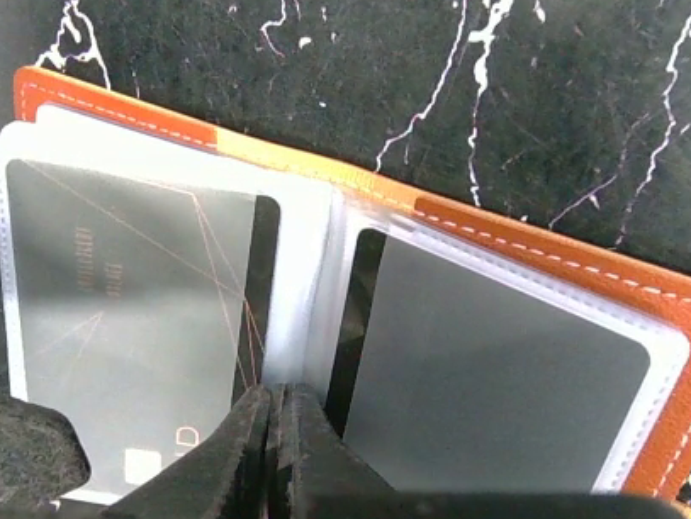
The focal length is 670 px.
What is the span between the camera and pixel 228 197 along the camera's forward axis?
0.424 feet

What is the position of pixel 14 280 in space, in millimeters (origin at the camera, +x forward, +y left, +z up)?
(142, 72, -5)

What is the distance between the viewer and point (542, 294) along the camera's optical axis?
0.373ft

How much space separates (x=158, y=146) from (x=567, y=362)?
3.44 inches

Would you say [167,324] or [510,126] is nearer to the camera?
[510,126]

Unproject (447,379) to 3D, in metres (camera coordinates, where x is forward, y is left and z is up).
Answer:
(0.124, -0.019, -0.022)

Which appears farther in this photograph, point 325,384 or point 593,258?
point 325,384

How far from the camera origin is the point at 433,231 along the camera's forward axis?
4.78 inches

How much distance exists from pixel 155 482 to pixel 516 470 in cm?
6.9

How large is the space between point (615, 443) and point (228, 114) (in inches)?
3.74

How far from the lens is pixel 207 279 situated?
137mm

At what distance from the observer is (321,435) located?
0.105 metres

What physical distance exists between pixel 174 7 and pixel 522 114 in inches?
2.79

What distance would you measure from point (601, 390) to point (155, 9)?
0.364 feet

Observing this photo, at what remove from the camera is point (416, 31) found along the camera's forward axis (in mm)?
116

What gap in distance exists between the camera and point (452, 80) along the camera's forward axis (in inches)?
4.57

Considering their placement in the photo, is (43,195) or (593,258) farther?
(43,195)

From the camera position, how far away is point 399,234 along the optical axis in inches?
4.76

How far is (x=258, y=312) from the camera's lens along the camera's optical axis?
5.44 inches

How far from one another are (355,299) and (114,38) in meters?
0.076

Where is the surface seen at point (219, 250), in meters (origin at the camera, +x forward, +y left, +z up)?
(0.134, 0.025, 0.002)
